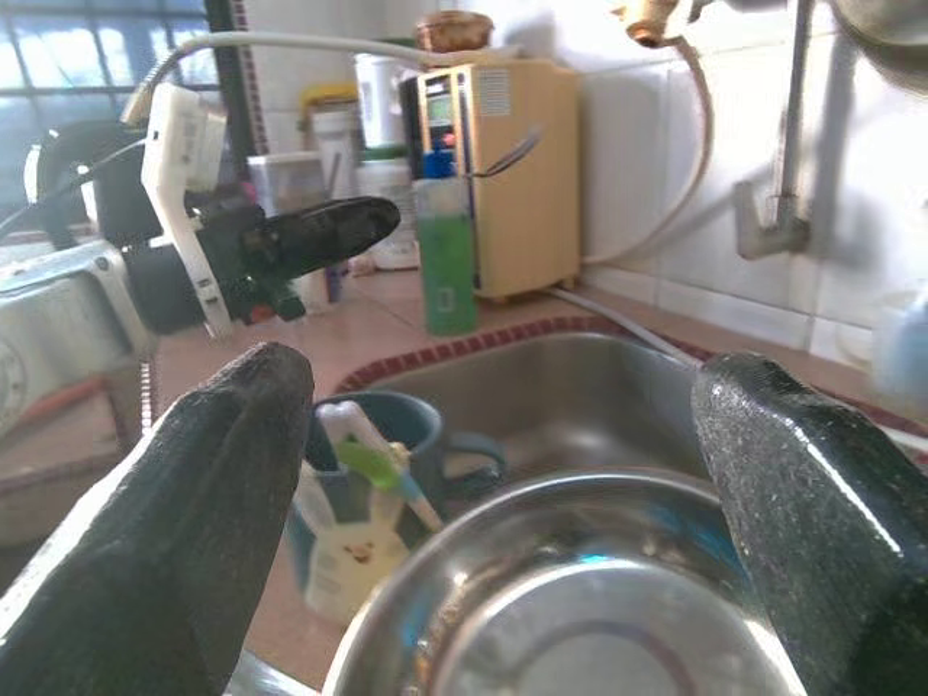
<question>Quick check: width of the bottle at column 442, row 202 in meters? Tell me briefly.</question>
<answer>Edge to edge, the bottle at column 442, row 202 spans 0.058 m.</answer>
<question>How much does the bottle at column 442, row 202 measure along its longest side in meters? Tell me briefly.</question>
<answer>The longest side of the bottle at column 442, row 202 is approximately 0.201 m.</answer>
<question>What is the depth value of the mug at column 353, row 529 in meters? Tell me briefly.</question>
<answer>The range from the camera to the mug at column 353, row 529 is 0.248 m.</answer>
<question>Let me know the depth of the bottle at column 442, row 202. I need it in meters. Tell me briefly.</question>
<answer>The estimated depth of the bottle at column 442, row 202 from the camera is 0.622 m.</answer>
